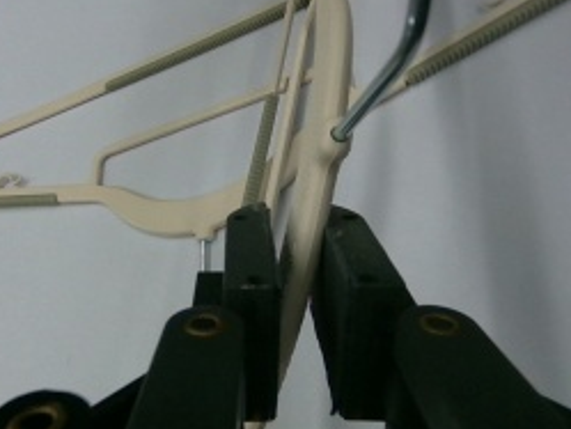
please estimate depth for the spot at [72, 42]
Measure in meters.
About 0.353m
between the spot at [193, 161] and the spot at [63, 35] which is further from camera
The spot at [63, 35]
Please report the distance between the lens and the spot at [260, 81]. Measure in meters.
About 0.258m
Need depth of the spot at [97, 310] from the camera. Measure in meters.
About 0.243m
